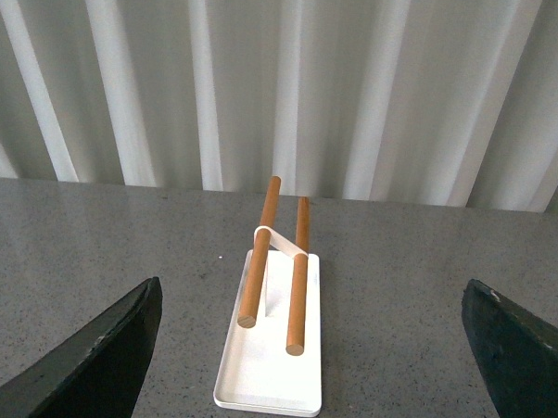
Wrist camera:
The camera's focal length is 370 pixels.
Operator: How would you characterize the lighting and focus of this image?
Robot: The scene is evenly lit and in clear focus.
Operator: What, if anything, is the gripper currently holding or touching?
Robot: Nothing visible.
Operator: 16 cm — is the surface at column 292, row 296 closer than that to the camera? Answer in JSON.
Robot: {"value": false}
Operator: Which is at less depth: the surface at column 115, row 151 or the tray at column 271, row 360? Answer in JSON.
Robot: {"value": "tray at column 271, row 360"}
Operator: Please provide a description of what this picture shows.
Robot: A white, tray-like base with two brown rods joined by a pale crosspiece stands on a dark grey surface in front of a light grey curtain, with two dark gripper fingers at the sides of the view.
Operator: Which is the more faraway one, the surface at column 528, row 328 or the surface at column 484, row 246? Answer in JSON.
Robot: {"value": "surface at column 484, row 246"}
